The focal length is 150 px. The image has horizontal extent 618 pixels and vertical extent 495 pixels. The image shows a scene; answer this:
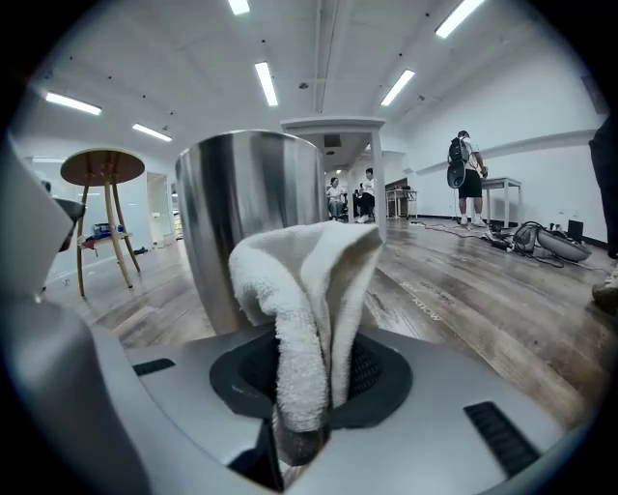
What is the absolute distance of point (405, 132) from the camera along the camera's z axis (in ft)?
11.468

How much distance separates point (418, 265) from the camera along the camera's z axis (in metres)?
0.482

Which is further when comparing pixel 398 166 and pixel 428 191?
pixel 398 166

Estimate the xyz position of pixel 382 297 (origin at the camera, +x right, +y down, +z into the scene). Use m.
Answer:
(0.173, 0.118, 0.325)

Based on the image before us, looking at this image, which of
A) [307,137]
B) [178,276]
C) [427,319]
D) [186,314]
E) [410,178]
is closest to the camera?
[427,319]

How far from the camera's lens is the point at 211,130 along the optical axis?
3.205m

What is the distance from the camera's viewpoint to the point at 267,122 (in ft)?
11.006

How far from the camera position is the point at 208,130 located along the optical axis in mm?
3180

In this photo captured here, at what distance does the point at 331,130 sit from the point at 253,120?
4.404m

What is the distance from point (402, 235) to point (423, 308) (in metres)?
1.077

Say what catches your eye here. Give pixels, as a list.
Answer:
- cloth [303, 308]

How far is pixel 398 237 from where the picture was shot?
3.501ft

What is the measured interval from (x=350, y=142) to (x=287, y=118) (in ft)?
13.382

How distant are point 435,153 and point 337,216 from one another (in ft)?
10.609

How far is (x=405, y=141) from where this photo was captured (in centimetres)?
357.8

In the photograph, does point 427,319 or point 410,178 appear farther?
point 410,178

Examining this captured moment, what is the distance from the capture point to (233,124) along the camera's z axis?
3.236 metres

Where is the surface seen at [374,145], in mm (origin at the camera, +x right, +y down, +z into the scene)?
(366, -605, 711)
